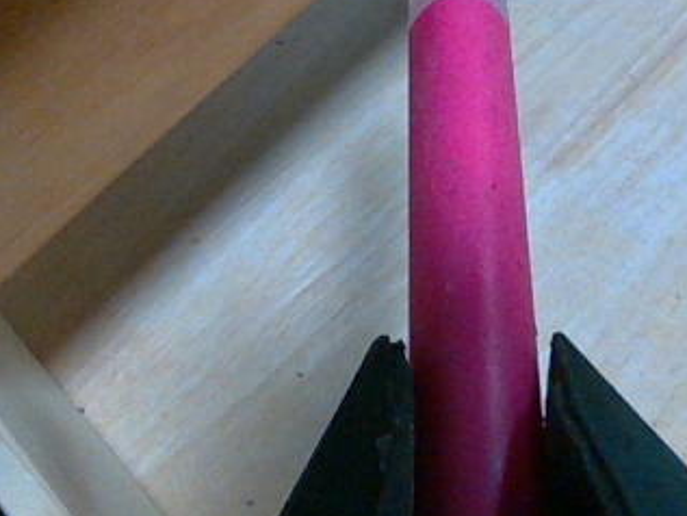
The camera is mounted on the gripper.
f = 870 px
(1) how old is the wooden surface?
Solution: can't tell from the photo
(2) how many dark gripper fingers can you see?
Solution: There are two dark gripper fingers in view.
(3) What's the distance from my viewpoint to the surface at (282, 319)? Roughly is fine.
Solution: approx. 282 mm
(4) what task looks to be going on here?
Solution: picking up or placing a pink stick-like object
